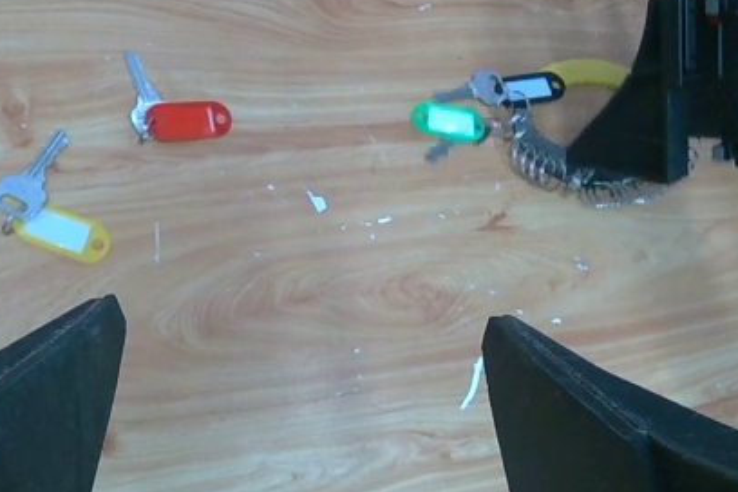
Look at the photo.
1. If I put my fingers on the left side of the red-tagged key at [172, 120], from the camera's view, are they between the red-tagged key at [172, 120] and the yellow-tagged key at [60, 232]?
yes
2. If the red-tagged key at [172, 120] were turned to face away from the yellow-tagged key at [60, 232], which way would it face in the image, right or left?
right
3. Reading the photo row by row from the top, which of the yellow-tagged key at [60, 232] or the red-tagged key at [172, 120] would you reach first?
the red-tagged key
